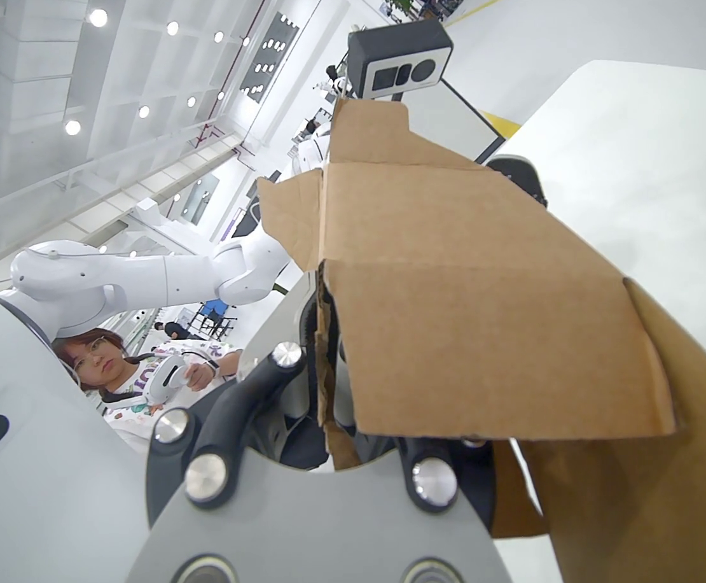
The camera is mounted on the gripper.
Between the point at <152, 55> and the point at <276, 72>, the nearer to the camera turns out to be the point at <152, 55>.
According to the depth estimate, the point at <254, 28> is 5.15 m from the camera.
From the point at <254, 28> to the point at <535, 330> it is 7.46 m.
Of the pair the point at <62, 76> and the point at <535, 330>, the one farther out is the point at <62, 76>.
